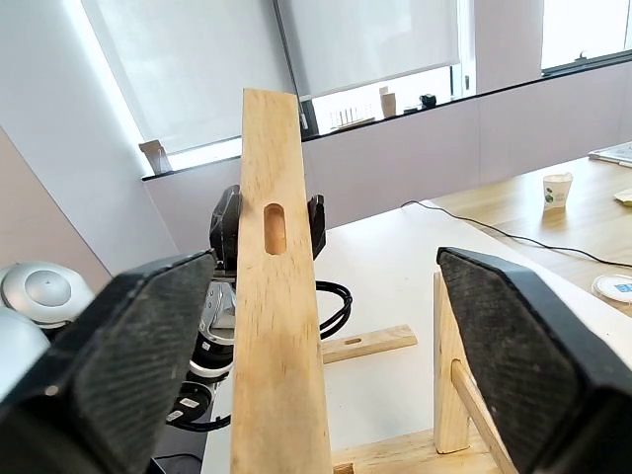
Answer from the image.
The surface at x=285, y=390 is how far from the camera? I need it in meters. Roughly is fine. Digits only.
0.11
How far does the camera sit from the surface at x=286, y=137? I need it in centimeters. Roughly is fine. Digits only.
17
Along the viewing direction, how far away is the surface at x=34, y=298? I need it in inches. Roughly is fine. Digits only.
10
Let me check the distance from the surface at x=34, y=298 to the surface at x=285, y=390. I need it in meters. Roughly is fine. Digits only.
0.28
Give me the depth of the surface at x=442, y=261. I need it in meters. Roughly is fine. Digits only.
0.10
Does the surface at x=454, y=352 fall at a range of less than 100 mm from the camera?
no
